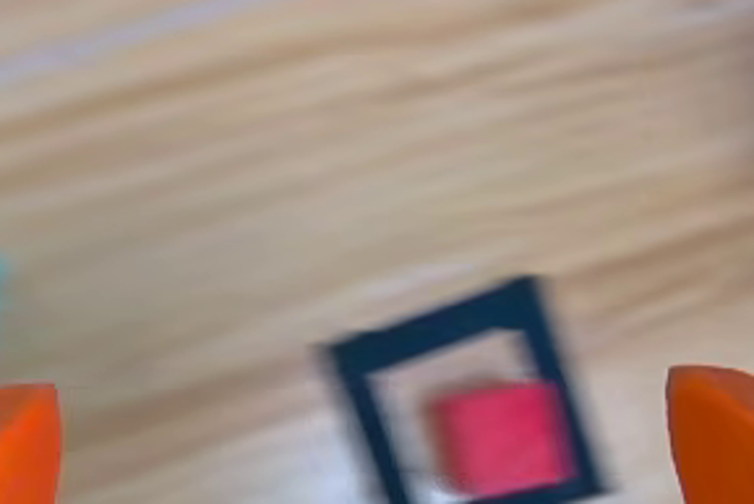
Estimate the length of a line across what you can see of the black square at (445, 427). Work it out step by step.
Real size ~ 9.2 cm
Edge pixels: (370, 455), (568, 383)
Size in the image = sqrt((568 - 370)**2 + (455 - 383)**2) = 211 px
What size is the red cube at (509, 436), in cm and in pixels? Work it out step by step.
Real size ~ 5.7 cm
Edge pixels: (435, 452), (563, 426)
Size in the image = sqrt((563 - 435)**2 + (452 - 426)**2) = 131 px
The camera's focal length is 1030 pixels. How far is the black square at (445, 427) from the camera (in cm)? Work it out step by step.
Depth = focal length * real size / size in the image = 1030 * 9.2 / 211 = 44.9 cm
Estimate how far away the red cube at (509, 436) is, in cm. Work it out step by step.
Depth = focal length * real size / size in the image = 1030 * 5.7 / 131 = 44.8 cm
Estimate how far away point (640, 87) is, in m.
0.452
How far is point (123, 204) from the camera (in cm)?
43.1
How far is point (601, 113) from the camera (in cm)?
45.0
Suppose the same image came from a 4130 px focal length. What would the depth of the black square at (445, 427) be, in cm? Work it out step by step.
Depth = focal length * real size / size in the image = 4130 * 9.2 / 211 = 180.1 cm
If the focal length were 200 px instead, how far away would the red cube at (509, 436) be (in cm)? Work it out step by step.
Depth = focal length * real size / size in the image = 200 * 5.7 / 131 = 8.7 cm
